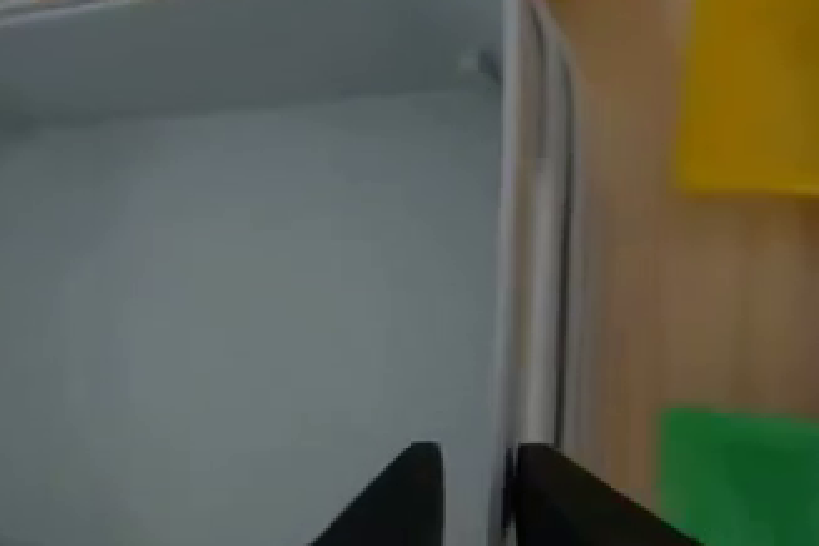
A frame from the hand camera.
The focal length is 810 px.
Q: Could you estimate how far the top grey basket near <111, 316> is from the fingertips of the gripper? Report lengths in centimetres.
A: The fingertips are 14.6 centimetres from the top grey basket near <111, 316>.
